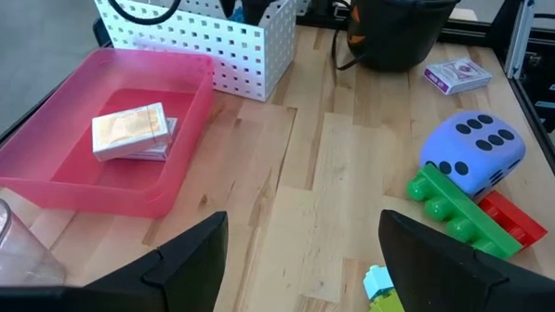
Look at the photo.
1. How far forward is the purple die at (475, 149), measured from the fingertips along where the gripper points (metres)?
Estimated 0.215 metres.
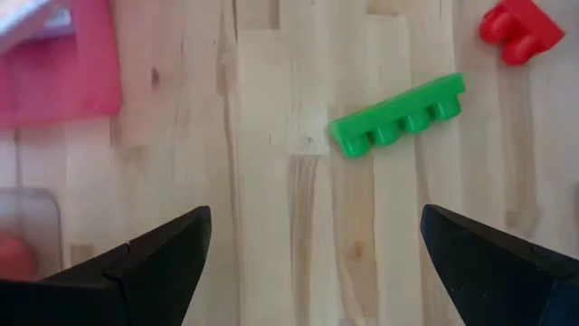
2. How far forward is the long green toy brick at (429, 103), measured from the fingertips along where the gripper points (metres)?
Estimated 0.175 metres.
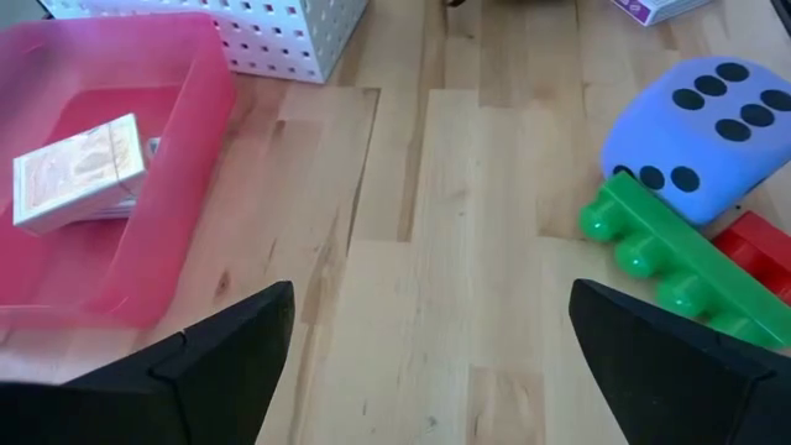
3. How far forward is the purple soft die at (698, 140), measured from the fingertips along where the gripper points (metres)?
Estimated 0.125 metres.
